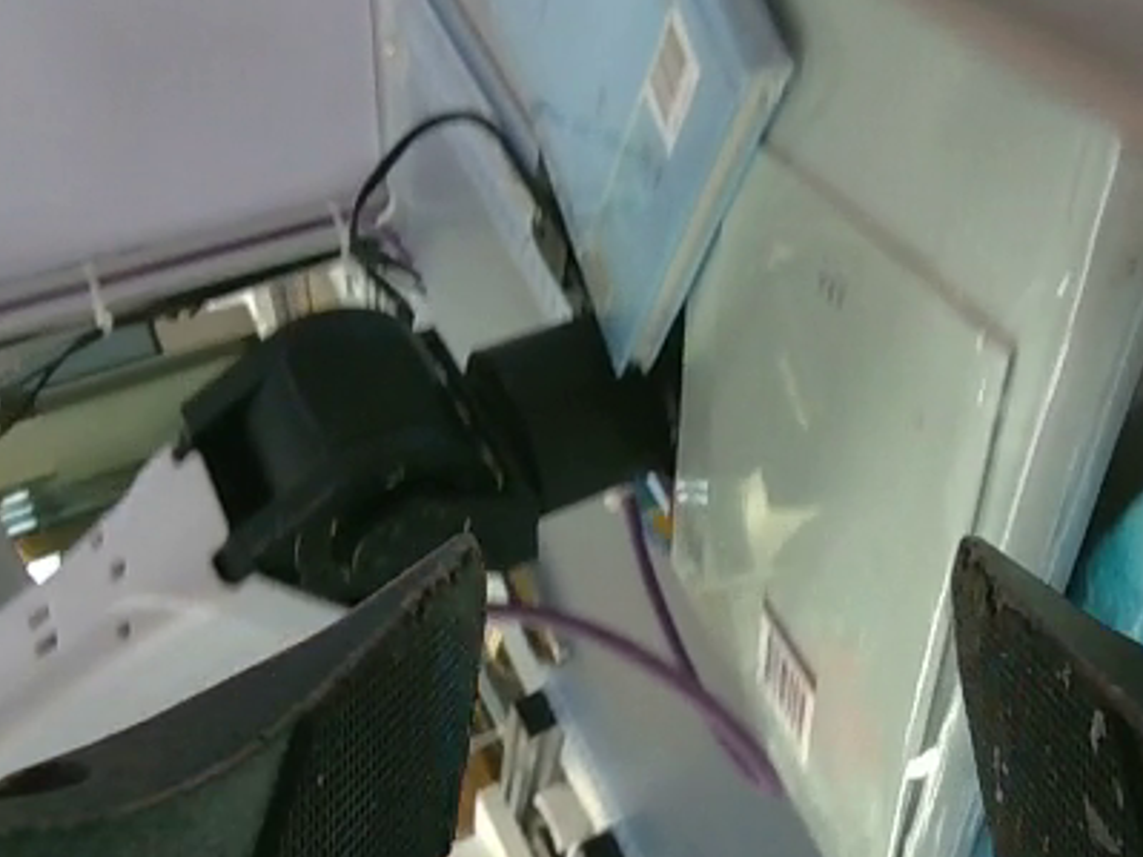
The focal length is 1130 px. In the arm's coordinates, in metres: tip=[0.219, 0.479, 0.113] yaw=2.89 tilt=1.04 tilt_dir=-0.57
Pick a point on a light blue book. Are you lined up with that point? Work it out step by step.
Light blue book: at (634, 27)
Where the gripper would land if lowered straight down: (1062, 412)
Offset right in the picture ≈ -0.152 m
Offset up in the picture ≈ 0.025 m
Picture right, in the arm's axes = (cos(yaw), sin(yaw)) = (cos(2.89), sin(2.89)) = (-0.969, 0.249)
Picture up, in the arm's axes = (-sin(yaw), cos(yaw)) = (-0.249, -0.969)
Move = offset right × picture right + offset up × picture up = -0.152 × (-0.969, 0.249) + 0.025 × (-0.249, -0.969) = (0.141, -0.062) m
New position = tip + move = (0.219, 0.479) + (0.141, -0.062) = (0.360, 0.417) m
Length of the move = √(0.141² + (-0.062)²) = 0.154 m
Lined up (within 0.02 m)? 0.154 ≥ 0.02, so no
